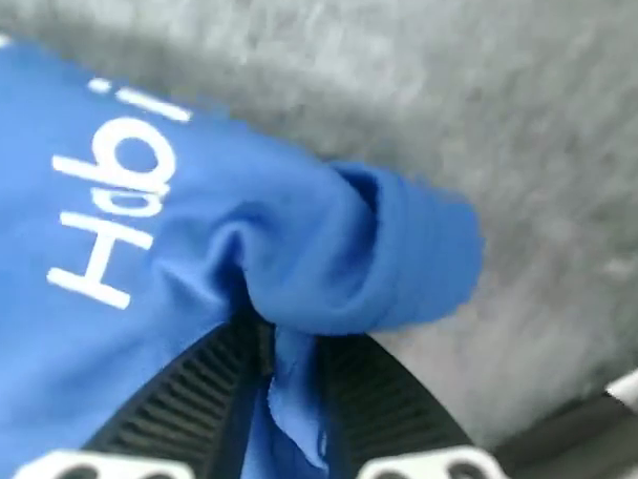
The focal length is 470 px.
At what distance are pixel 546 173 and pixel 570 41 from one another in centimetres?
2.6

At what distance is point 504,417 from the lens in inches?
5.29

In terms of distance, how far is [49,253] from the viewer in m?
0.106

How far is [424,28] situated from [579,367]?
0.311 feet

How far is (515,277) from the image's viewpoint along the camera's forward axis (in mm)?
113

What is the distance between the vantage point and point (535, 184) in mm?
102

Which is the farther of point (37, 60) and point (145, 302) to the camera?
point (145, 302)

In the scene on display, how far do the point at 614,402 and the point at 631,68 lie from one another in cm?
8.2

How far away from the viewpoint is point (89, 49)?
0.303 feet

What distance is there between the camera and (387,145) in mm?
99

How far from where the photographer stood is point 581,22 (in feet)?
0.287

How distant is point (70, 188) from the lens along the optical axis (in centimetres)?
10.0

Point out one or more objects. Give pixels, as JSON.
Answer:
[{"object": "blue shirt", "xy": [324, 257]}]

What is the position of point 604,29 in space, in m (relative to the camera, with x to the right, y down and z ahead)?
(0.054, -0.039, 0.088)

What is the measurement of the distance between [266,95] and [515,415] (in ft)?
0.360

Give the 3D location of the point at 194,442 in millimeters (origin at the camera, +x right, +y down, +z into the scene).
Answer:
(-22, 35, 83)
